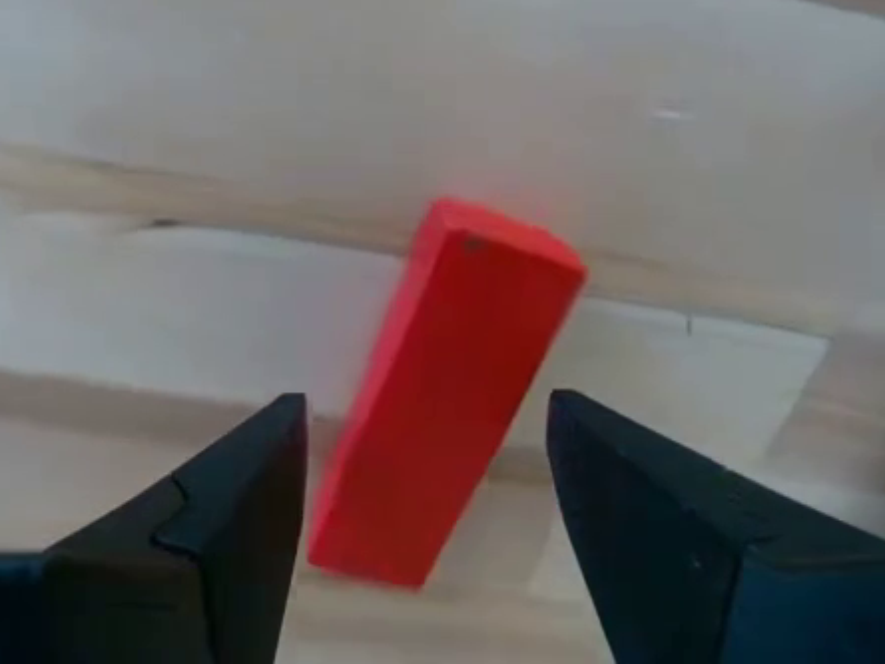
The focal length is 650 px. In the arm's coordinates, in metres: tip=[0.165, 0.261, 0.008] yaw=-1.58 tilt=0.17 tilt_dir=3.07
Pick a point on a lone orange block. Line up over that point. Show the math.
Lone orange block: at (445, 389)
Where the gripper would land: (434, 395)
Error right in the picture ~ 0.002 m
Error up in the picture ~ 0.001 m
Picture right, in the arm's axes = (cos(yaw), sin(yaw)) = (cos(-1.58), sin(-1.58)) = (-0.009, -1.000)
Picture up, in the arm's axes = (-sin(yaw), cos(yaw)) = (1.000, -0.009)
Move = error right * picture right + error up * picture up = 0.002 * (-0.009, -1.000) + 0.001 * (1.000, -0.009) = (0.001, -0.002) m
Goal = tip + move = (0.165, 0.261) + (0.001, -0.002) = (0.166, 0.259) m
Distance to move = sqrt(0.001**2 + (-0.002)**2) = 0.002 m
Lined up to begin with (within 0.02 m)? 0.002 < 0.02, so yes
